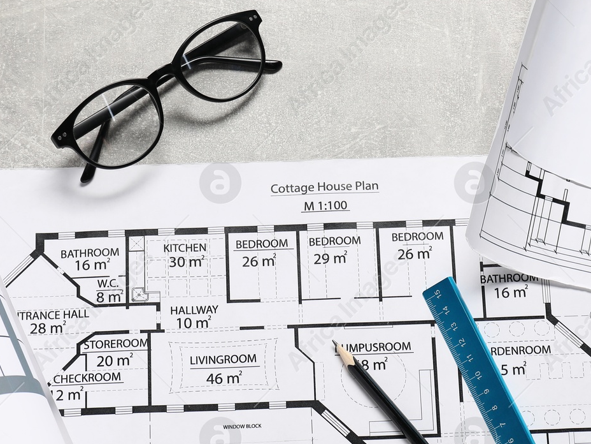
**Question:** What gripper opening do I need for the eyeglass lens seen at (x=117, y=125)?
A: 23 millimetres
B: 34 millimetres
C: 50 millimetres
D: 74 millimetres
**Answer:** C: 50 millimetres

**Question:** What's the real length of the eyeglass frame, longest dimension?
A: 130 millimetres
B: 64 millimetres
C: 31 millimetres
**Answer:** A: 130 millimetres

